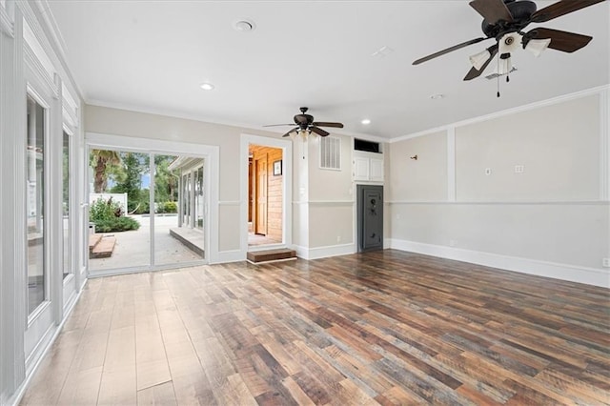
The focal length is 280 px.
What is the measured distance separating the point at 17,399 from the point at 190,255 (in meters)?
3.87

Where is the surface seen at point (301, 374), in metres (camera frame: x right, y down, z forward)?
(-0.02, 1.18, 1.96)

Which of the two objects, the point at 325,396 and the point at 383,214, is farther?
the point at 383,214

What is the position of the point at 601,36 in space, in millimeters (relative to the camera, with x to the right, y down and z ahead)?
(2872, -1609, 2752)

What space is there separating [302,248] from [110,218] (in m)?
3.55

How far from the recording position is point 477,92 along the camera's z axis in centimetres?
418

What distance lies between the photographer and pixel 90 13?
7.84ft

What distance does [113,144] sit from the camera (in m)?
4.57

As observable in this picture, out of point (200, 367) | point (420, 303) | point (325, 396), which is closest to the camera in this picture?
point (325, 396)

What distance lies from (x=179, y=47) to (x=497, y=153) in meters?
5.30

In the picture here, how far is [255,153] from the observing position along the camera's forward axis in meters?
9.04

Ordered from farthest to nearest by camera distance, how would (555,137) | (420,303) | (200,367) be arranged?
(555,137), (420,303), (200,367)

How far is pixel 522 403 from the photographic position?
1.67 metres

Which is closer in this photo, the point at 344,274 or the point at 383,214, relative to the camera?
the point at 344,274

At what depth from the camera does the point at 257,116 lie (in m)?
5.21

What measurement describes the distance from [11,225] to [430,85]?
14.6 feet

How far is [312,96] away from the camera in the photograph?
427 cm

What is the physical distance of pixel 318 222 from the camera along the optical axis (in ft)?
20.0

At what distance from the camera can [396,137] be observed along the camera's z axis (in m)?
7.06

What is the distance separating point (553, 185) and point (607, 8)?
113 inches

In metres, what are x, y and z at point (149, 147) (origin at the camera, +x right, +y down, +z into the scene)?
(-2.65, -0.95, 4.84)

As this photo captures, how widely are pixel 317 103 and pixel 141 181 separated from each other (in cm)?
328

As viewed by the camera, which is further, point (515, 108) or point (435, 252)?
point (435, 252)
